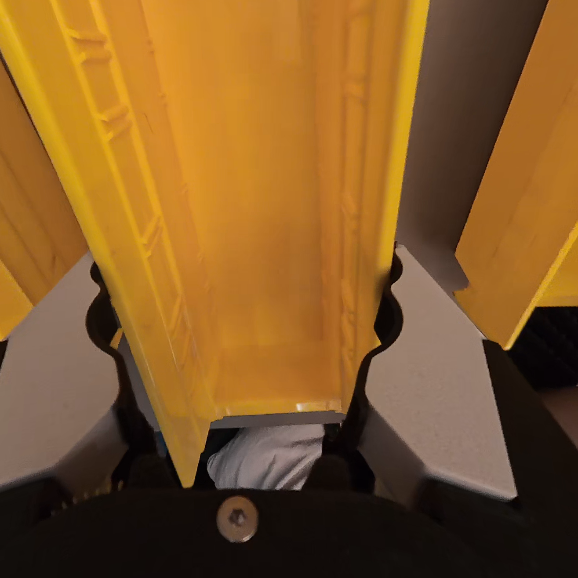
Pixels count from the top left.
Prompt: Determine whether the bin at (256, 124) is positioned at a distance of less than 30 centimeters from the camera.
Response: Yes

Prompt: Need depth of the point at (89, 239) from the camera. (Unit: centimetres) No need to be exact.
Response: 11 centimeters

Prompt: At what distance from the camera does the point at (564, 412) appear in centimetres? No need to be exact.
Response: 35 centimeters

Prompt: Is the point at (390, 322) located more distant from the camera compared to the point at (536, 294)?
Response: No

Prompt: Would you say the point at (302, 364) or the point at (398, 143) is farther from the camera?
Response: The point at (302, 364)

